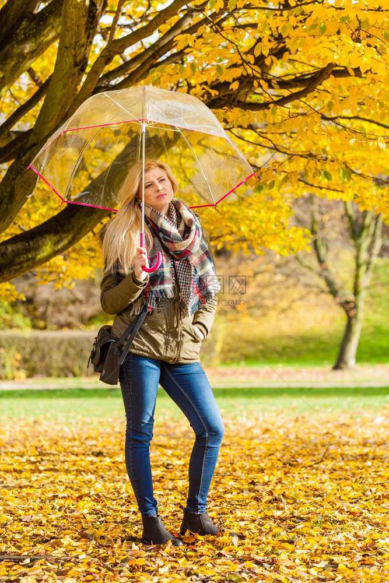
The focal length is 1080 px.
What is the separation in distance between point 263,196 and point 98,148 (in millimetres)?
6732

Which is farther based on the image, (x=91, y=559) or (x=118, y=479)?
(x=118, y=479)

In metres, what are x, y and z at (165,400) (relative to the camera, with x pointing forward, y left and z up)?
(24.47, 0.65, -2.47)

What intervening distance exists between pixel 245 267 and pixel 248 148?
31.4m

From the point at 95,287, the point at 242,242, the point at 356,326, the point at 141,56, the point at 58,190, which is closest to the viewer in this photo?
the point at 58,190

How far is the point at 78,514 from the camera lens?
6.71m

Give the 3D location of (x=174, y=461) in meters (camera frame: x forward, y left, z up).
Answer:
(10.12, 0.19, -1.60)

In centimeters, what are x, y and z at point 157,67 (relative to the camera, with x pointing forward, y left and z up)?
(858, 30, 178)

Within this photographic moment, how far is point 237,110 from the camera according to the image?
855 centimetres

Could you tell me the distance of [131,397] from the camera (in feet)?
17.2

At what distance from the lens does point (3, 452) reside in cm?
1084

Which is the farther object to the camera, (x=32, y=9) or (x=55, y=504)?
(x=32, y=9)

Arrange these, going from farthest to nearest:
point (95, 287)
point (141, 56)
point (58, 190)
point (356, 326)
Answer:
point (95, 287), point (356, 326), point (141, 56), point (58, 190)

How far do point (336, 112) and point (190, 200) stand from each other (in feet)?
5.63

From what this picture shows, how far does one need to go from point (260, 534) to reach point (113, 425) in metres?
10.4

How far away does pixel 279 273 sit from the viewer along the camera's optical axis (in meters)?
43.1

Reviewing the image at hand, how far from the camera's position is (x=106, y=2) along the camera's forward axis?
7.84 meters

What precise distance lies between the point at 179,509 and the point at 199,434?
5.15ft

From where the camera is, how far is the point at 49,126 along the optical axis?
799 centimetres

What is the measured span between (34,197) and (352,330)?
67.7ft

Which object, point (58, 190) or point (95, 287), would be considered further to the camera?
point (95, 287)

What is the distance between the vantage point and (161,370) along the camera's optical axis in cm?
549

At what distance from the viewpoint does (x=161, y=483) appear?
8344 millimetres
